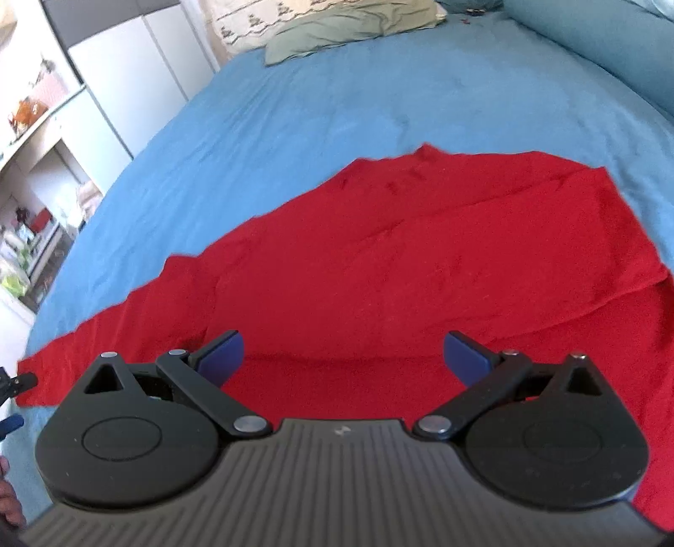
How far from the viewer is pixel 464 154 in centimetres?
29.9

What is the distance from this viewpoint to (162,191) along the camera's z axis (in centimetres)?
46.3

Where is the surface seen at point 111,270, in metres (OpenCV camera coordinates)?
(-0.331, 0.007, 0.362)

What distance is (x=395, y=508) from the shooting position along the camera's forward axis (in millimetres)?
38

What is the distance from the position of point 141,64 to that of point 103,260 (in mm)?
914

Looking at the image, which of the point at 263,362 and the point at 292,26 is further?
the point at 292,26

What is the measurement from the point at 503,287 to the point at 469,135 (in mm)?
215

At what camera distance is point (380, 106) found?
0.432 m

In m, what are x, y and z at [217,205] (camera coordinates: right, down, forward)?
(-0.159, -0.078, 0.374)

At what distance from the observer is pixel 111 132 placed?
0.711 m

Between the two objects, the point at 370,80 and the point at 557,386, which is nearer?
the point at 557,386

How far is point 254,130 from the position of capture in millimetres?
506

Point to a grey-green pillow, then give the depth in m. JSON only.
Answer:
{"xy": [349, 30], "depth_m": 0.785}

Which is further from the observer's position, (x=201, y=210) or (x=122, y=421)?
(x=201, y=210)

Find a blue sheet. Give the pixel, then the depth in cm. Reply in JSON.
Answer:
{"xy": [319, 97], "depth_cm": 52.8}

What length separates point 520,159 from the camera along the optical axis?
273 millimetres

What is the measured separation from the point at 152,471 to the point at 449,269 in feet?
0.704

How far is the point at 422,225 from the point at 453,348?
156 mm

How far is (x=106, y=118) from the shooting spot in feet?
2.242

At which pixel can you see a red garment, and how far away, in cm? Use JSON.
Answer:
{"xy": [421, 261], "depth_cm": 23.1}
